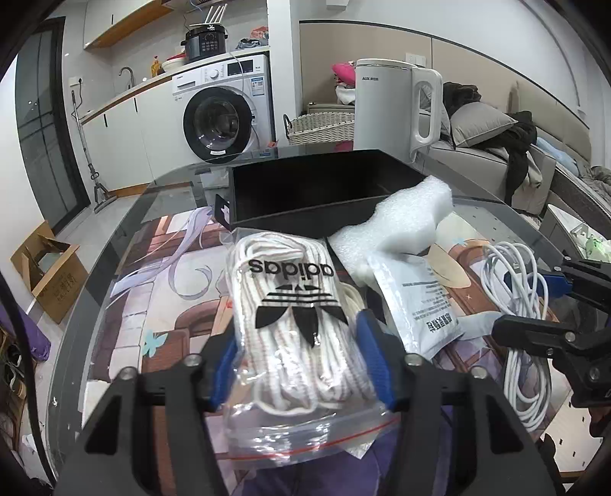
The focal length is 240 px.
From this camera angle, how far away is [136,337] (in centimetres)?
15.2

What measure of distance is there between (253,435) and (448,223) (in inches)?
11.86

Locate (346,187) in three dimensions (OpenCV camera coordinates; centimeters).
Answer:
(5.1, -7.9, 27.1)

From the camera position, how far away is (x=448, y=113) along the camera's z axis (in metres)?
1.04

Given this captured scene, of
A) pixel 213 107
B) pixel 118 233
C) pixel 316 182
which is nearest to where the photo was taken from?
pixel 316 182

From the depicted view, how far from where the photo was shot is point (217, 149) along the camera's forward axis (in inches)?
47.68

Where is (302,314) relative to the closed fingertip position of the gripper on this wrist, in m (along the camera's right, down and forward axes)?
(-0.001, -0.008, -0.031)

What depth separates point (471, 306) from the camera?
0.528ft

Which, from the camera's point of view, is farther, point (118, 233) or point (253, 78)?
point (253, 78)

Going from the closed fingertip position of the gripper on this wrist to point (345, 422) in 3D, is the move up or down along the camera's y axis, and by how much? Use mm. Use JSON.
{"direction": "down", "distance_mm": 31}

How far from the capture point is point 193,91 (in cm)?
101.4

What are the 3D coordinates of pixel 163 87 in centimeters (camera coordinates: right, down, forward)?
(-91.8, -108.9, 103.0)

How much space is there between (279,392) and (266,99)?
54.19 inches

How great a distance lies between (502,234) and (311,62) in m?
1.77

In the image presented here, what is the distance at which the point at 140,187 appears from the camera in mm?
1566

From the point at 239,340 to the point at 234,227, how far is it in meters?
0.07

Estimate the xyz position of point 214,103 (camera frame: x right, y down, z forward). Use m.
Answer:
(-0.520, -0.871, 1.087)

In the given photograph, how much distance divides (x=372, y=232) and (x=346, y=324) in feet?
0.21

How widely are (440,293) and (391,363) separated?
3.78 inches

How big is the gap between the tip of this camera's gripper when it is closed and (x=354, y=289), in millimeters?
32

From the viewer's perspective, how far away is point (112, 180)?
149.6cm

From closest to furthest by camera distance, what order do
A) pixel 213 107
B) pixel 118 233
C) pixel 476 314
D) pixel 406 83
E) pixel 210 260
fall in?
pixel 476 314 < pixel 210 260 < pixel 118 233 < pixel 406 83 < pixel 213 107

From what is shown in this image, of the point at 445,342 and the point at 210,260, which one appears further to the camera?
the point at 210,260

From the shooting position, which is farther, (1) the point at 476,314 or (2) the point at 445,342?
(1) the point at 476,314

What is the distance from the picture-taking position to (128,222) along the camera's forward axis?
318 millimetres

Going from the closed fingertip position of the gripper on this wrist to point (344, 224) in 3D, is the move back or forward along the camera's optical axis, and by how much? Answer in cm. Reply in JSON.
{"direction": "forward", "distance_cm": 3.0}

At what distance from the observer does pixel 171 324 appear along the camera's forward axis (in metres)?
0.16
